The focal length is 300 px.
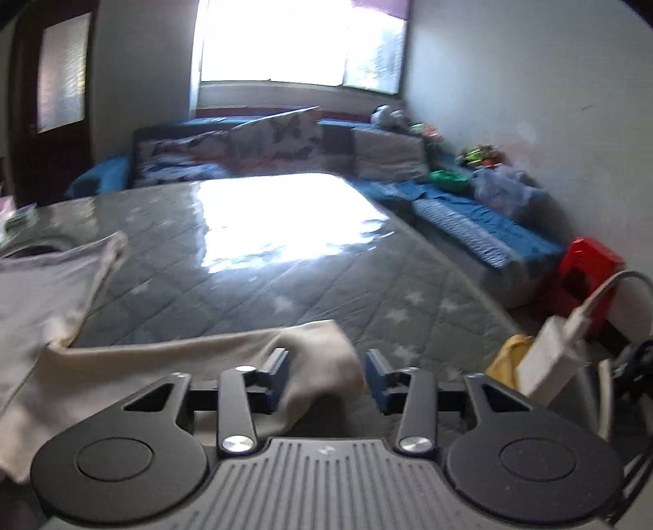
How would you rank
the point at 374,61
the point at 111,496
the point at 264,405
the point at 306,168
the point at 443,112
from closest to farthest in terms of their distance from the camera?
the point at 111,496 → the point at 264,405 → the point at 306,168 → the point at 443,112 → the point at 374,61

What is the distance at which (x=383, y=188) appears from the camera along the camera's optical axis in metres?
1.855

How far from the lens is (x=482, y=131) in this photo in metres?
1.949

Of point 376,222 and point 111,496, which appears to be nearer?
point 111,496

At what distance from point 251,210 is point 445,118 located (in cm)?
261.3

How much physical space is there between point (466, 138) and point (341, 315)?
8.282 ft

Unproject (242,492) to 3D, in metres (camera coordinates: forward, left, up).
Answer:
(0.041, 0.014, -0.036)

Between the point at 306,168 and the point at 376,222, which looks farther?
the point at 306,168

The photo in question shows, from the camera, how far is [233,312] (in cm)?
24.3

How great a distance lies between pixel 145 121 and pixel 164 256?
6.599ft

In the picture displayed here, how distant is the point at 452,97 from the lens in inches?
84.49

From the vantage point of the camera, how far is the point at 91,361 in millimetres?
160

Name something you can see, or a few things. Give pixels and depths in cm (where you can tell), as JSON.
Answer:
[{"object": "red stool", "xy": [588, 269]}, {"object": "white charger", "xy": [555, 351], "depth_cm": 12.2}]

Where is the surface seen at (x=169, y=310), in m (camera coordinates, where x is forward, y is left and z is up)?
(0.234, 0.134, -0.024)

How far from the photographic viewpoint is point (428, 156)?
7.510ft

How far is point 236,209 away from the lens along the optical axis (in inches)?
17.23

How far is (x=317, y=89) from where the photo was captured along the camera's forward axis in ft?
8.088

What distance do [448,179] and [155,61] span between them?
2246mm
